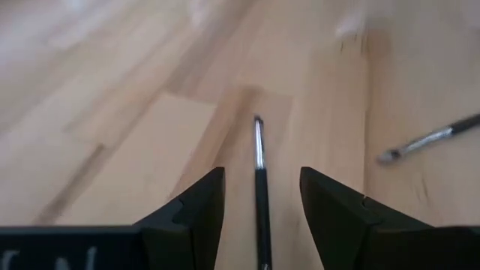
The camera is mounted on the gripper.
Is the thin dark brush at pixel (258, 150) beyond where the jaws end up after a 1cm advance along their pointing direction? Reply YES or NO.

YES.

